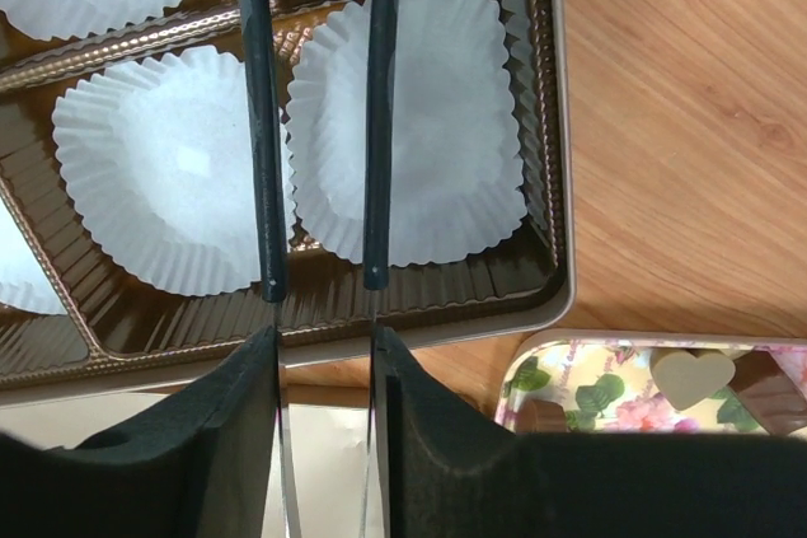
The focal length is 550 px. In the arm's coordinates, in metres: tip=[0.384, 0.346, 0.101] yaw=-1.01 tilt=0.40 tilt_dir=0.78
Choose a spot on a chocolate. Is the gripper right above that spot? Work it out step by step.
Chocolate: pixel (766, 391)
Where the gripper would land: (346, 250)
Gap right in the image: about 0.167 m
Gap up in the image: about -0.055 m
Image right, in the arm's axes = (cos(yaw), sin(yaw)) = (cos(-1.01), sin(-1.01)) = (0.532, -0.847)
Image up, in the arm's axes = (-sin(yaw), cos(yaw)) = (0.847, 0.532)
Move = gap right * image right + gap up * image up = 0.167 * (0.532, -0.847) + (-0.055) * (0.847, 0.532) = (0.042, -0.171) m
New position = tip + move = (0.384, 0.346) + (0.042, -0.171) = (0.426, 0.175) m
Distance to move = sqrt(0.042^2 + (-0.171)^2) = 0.176 m
Lined up (within 0.02 m)? 0.176 >= 0.02, so no
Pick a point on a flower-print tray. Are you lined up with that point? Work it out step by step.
Flower-print tray: pixel (580, 370)
Where the gripper would land: (346, 250)
Gap right in the image: about 0.100 m
Gap up in the image: about -0.061 m
Image right, in the arm's axes = (cos(yaw), sin(yaw)) = (cos(-1.01), sin(-1.01)) = (0.532, -0.847)
Image up, in the arm's axes = (-sin(yaw), cos(yaw)) = (0.847, 0.532)
Move = gap right * image right + gap up * image up = 0.100 * (0.532, -0.847) + (-0.061) * (0.847, 0.532) = (0.002, -0.117) m
New position = tip + move = (0.384, 0.346) + (0.002, -0.117) = (0.386, 0.229) m
Distance to move = sqrt(0.002^2 + (-0.117)^2) = 0.117 m
Lined up (within 0.02 m)? 0.117 >= 0.02, so no
